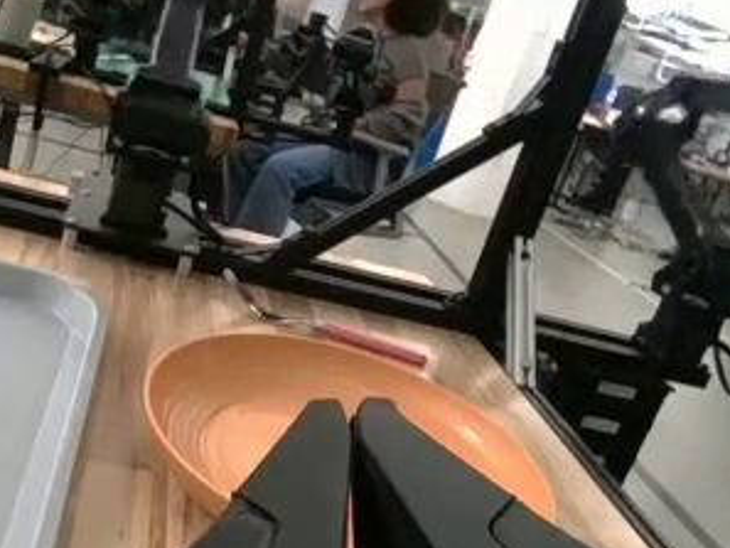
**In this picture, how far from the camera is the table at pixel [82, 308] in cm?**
about 55.4cm

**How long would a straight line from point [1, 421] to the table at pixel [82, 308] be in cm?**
about 14.6cm

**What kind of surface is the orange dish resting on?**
A wooden tabletop

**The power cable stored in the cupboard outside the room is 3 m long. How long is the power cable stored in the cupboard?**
3 m

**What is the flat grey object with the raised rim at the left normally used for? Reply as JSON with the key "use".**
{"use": "holding or carrying items"}

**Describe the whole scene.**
A dark two-fingered gripper reaches over an orange dish on a wooden tabletop, with a grey tray to the left and a utensil with a reddish handle behind the dish. A black metal frame runs along the edges of the table, with black robotic equipment nearby. In the background, a person in jeans sits in a chair in a cluttered workspace.

